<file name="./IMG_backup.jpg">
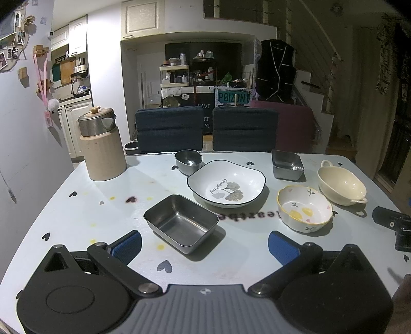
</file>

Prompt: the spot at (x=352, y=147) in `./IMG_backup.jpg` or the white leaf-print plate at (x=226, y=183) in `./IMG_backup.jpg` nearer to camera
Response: Comparing the spot at (x=352, y=147) in `./IMG_backup.jpg` with the white leaf-print plate at (x=226, y=183) in `./IMG_backup.jpg`, the nearer to the camera is the white leaf-print plate at (x=226, y=183) in `./IMG_backup.jpg`.

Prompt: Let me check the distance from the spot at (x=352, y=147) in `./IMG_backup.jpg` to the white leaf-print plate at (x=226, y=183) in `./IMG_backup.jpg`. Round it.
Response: The real-world distance between the spot at (x=352, y=147) in `./IMG_backup.jpg` and the white leaf-print plate at (x=226, y=183) in `./IMG_backup.jpg` is approximately 287 cm.

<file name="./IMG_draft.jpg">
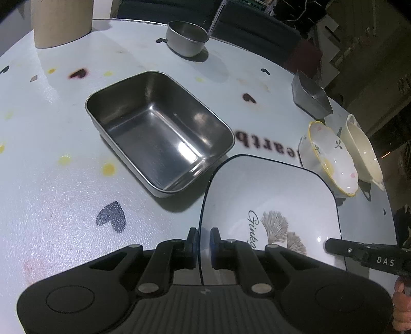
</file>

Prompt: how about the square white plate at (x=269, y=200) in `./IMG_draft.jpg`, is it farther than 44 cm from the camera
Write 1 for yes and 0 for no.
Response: 0

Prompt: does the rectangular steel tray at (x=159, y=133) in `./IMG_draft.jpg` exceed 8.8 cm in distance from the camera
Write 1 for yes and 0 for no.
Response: 1

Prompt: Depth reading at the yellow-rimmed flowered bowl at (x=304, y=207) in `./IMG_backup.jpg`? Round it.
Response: The distance from the camera to the yellow-rimmed flowered bowl at (x=304, y=207) in `./IMG_backup.jpg` is 43 cm.

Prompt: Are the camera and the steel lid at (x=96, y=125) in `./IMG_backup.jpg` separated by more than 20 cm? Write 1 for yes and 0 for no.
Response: 1

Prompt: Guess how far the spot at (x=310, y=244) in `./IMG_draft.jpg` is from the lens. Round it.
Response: From the look of it, the spot at (x=310, y=244) in `./IMG_draft.jpg` is 20 cm from the camera.

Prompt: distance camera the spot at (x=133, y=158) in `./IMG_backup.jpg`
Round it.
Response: The spot at (x=133, y=158) in `./IMG_backup.jpg` lies at roughly 66 cm from the camera.

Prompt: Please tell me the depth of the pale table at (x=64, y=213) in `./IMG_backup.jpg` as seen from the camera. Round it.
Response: The pale table at (x=64, y=213) in `./IMG_backup.jpg` lies at roughly 42 cm from the camera.

